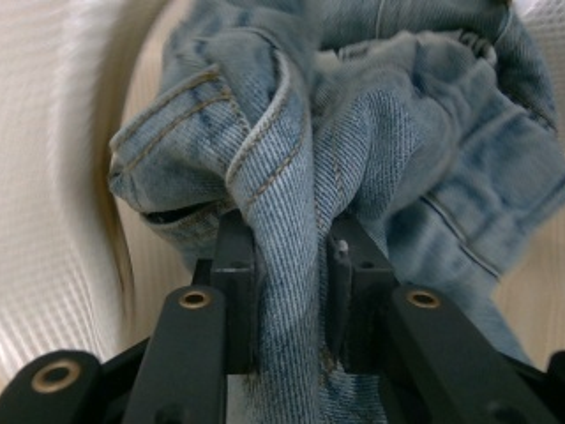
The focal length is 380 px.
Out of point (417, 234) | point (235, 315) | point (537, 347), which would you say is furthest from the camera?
point (537, 347)

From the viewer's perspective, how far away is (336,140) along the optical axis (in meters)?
0.088

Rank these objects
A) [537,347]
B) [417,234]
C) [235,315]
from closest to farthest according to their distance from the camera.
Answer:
[235,315] < [417,234] < [537,347]

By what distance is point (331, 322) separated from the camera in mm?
82

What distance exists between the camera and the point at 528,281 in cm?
22.3

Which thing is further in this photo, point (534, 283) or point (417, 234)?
point (534, 283)

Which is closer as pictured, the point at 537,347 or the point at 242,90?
the point at 242,90

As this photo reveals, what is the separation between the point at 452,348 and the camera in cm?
5.7

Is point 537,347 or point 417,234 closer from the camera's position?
point 417,234

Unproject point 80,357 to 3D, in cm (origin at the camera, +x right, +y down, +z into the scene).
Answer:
(-3.2, 2.3, 5.8)

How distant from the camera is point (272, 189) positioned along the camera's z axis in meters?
0.077

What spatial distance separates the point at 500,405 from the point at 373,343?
0.028 metres

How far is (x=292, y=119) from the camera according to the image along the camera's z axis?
7.9cm

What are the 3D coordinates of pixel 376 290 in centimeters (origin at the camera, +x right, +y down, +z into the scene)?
(1.8, 1.5, 7.4)

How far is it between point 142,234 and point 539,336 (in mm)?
210

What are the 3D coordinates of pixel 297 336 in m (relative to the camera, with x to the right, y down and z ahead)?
(0.003, 0.025, 0.077)

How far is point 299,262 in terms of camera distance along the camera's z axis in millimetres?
78

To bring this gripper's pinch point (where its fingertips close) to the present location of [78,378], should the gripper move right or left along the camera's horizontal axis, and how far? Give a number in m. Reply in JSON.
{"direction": "left", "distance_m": 0.031}

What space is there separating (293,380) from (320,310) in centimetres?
1.5

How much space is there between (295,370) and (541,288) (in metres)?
0.203

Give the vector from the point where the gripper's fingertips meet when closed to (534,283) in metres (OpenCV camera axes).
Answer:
(0.139, 0.032, 0.109)

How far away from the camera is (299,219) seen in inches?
3.10

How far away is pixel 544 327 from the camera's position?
0.209 metres

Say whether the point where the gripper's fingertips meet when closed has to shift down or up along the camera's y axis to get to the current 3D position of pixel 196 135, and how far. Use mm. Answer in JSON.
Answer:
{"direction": "up", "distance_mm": 24}

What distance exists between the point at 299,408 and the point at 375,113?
66 millimetres

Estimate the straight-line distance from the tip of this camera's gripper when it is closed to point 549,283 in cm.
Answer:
19.0

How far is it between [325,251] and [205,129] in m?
0.037
